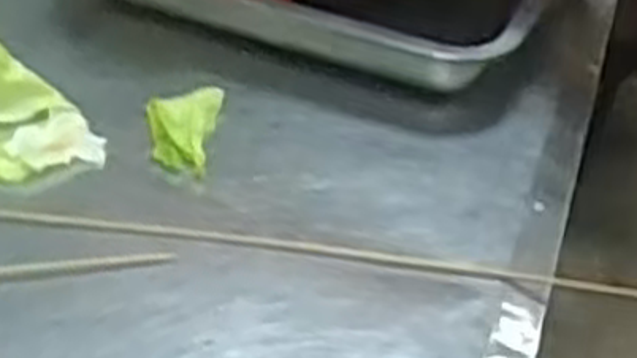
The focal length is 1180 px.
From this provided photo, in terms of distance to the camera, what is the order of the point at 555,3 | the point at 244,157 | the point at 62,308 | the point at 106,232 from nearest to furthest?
the point at 62,308
the point at 106,232
the point at 244,157
the point at 555,3

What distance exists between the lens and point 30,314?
1.689 feet

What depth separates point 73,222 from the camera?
1.909 feet

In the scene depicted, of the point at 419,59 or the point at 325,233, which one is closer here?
the point at 325,233

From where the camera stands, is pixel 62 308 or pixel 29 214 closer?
pixel 62 308

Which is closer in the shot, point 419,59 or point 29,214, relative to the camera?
point 29,214

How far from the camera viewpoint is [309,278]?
552 millimetres

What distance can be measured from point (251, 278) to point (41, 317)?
0.098 meters

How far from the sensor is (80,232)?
57.6cm

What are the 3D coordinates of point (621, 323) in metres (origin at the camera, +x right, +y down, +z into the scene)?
(0.363, 0.174, 1.435)

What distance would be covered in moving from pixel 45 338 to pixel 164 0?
291 millimetres

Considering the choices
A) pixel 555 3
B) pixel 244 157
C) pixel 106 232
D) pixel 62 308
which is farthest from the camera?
pixel 555 3

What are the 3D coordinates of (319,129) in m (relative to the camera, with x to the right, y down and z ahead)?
(0.000, -0.028, 0.656)

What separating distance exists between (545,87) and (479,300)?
20.4 centimetres

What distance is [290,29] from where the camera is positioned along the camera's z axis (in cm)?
69.9

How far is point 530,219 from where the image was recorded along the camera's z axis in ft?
1.976

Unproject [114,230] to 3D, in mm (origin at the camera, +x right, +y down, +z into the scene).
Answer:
(-101, 26, 579)

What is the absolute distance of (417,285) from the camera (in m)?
0.555

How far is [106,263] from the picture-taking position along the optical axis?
55.1 centimetres

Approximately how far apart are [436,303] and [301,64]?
0.747 ft

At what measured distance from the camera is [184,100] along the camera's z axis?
0.668 meters

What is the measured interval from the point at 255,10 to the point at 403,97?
10.2cm

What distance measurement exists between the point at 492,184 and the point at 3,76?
0.888 feet
